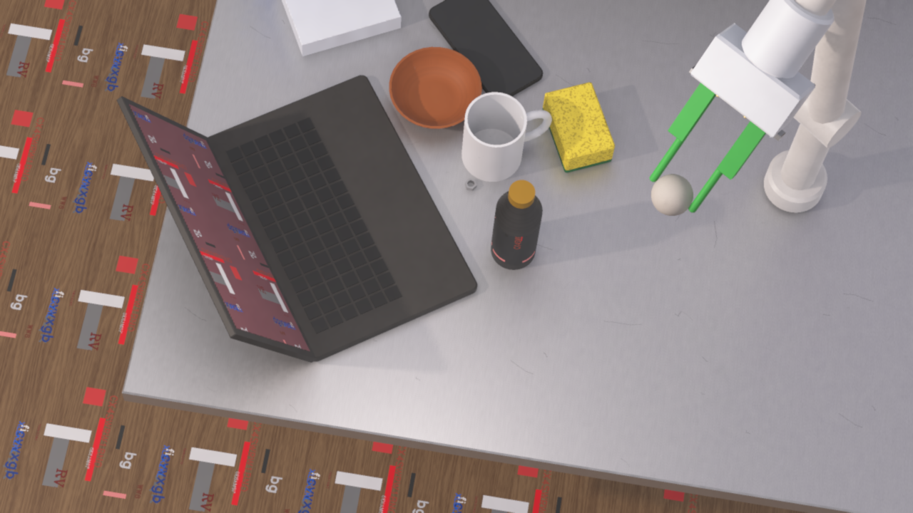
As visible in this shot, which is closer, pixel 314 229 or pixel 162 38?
pixel 314 229

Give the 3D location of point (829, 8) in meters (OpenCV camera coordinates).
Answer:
(0.352, -0.234, 1.924)

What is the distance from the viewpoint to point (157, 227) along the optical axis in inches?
125.00

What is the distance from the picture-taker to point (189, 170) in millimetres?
2358

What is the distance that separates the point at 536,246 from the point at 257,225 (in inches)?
13.10

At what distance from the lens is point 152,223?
10.425 feet

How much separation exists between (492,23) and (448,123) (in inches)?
6.19

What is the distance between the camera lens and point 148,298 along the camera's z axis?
7.895ft

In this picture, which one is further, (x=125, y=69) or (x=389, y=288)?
(x=125, y=69)

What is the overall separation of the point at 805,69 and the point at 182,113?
1.115 m

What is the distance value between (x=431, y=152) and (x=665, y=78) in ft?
1.022

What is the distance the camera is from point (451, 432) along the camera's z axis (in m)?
2.353

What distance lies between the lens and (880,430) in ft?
7.788

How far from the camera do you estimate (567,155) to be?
2459 millimetres

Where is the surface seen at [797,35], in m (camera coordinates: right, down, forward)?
(0.321, -0.208, 1.922)

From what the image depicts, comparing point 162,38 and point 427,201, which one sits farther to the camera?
point 162,38

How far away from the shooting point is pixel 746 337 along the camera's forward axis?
95.09 inches
